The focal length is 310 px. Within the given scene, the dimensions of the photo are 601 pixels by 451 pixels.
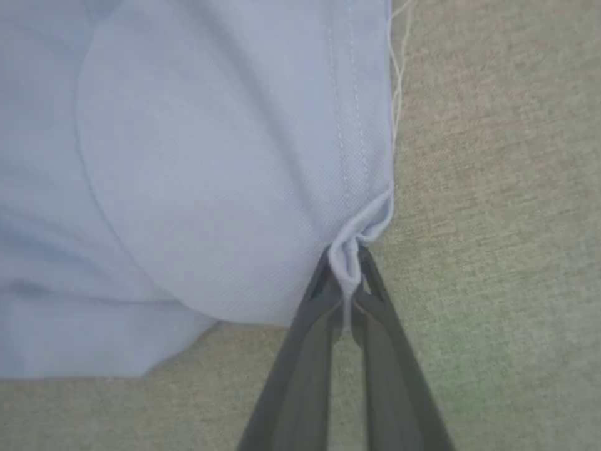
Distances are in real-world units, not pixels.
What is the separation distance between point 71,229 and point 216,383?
8.1 centimetres

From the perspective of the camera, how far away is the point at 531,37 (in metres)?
0.089

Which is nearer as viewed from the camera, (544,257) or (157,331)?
(544,257)

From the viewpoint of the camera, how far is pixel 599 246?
9.1cm

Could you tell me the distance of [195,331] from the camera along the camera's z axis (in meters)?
0.125

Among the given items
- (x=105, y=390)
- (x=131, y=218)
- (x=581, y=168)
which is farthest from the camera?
(x=105, y=390)

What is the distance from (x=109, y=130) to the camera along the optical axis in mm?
119

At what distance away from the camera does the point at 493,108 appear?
3.71 inches

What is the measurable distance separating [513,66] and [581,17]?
27mm

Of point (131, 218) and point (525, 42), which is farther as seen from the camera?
point (131, 218)

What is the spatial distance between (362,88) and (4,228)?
0.478 feet

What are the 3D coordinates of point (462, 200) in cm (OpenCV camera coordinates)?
(5.6, -0.9, 10.1)

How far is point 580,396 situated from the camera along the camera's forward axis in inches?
3.79

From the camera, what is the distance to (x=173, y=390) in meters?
0.134

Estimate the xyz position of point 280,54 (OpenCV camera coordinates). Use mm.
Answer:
(-6, -57, 102)

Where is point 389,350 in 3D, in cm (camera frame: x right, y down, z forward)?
(1.9, 2.7, 6.4)

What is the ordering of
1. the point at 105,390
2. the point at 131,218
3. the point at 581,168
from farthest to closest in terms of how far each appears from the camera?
the point at 105,390 > the point at 131,218 > the point at 581,168

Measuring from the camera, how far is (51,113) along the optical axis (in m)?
0.125

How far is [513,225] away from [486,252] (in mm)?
13

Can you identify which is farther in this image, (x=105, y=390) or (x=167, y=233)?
(x=105, y=390)

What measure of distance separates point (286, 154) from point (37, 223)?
9.9cm

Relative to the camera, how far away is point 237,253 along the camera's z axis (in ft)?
0.363
